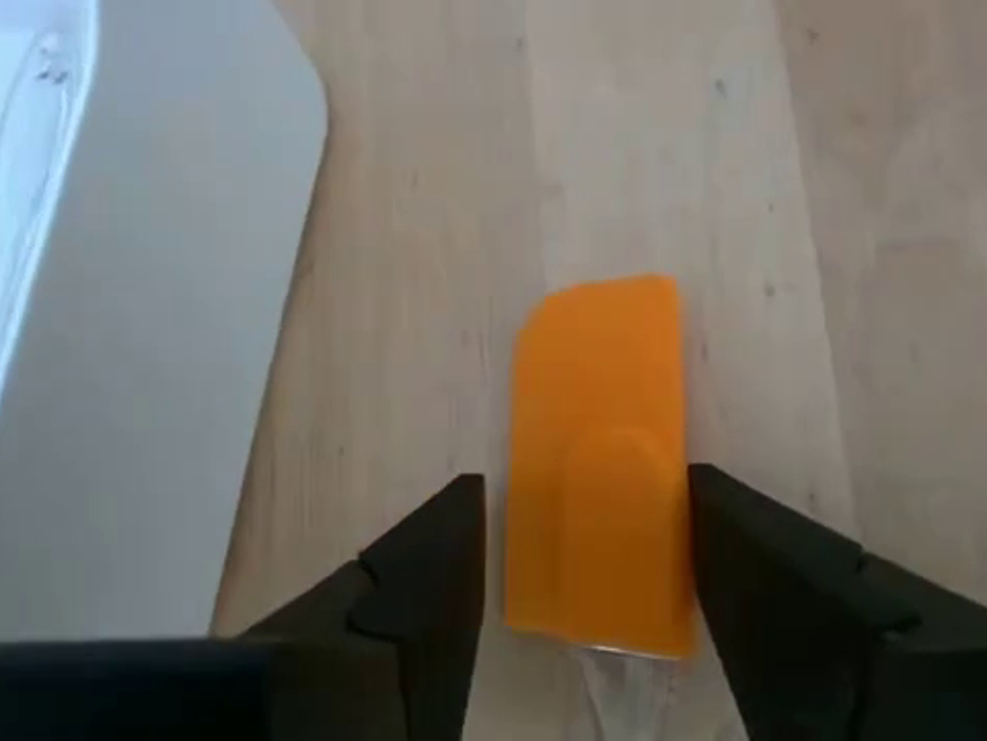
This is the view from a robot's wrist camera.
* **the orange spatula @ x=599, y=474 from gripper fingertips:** 1.2cm
